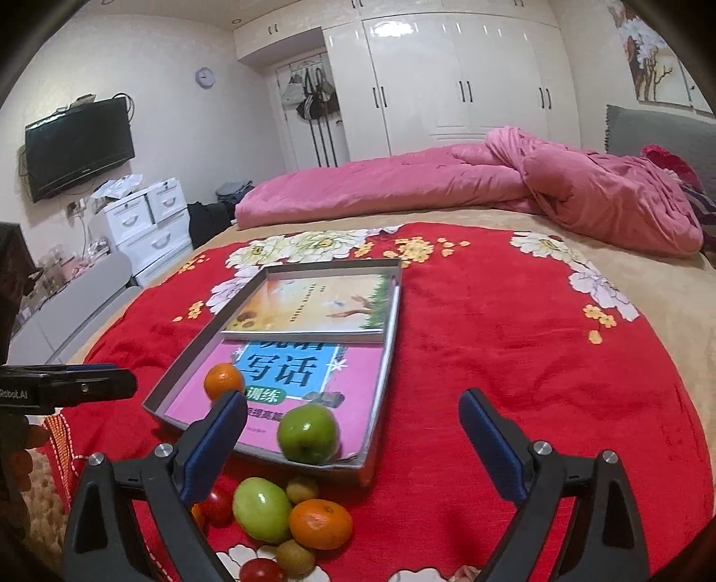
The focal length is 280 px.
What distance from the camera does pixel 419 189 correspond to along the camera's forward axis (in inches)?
26.09

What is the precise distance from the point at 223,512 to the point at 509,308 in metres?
0.334

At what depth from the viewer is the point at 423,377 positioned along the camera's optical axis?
0.230 meters

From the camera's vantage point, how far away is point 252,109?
229.0cm

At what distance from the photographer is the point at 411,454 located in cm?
17.3

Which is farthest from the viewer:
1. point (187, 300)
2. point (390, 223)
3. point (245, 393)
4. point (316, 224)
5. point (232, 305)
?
point (316, 224)

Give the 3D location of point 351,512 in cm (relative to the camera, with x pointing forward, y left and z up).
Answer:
(14.6, 0.2, -13.1)

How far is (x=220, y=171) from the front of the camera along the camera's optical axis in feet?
6.726

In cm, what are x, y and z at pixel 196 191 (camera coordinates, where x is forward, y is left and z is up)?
(182.5, 130.7, 100.1)

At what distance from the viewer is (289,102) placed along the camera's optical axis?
256.2 cm

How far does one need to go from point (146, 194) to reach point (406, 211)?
4.619 ft

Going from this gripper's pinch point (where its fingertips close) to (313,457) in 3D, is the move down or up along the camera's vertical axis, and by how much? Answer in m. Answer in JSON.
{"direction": "down", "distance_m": 0.055}

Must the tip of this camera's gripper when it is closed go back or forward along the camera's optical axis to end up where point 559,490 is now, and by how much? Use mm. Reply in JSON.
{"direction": "back", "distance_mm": 84}

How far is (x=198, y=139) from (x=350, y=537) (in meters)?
2.631

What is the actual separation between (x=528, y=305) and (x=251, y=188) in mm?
2422

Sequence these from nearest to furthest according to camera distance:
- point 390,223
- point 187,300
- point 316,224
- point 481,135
1. point 187,300
2. point 390,223
3. point 316,224
4. point 481,135

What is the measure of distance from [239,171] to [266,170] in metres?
0.508

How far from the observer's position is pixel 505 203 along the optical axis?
0.634 meters

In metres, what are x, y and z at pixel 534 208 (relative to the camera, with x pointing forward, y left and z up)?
(0.580, -0.478, 0.278)

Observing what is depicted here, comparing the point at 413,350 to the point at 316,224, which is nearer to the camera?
the point at 413,350

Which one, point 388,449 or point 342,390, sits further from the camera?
point 342,390

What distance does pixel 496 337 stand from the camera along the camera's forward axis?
0.246 m

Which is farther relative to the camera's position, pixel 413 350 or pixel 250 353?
pixel 250 353

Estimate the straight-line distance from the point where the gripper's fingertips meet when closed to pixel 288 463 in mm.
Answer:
75

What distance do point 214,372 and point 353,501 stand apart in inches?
6.51

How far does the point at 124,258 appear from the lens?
97.4 centimetres

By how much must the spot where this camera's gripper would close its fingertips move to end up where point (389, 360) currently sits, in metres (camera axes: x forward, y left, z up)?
(0.096, -0.027, -0.003)
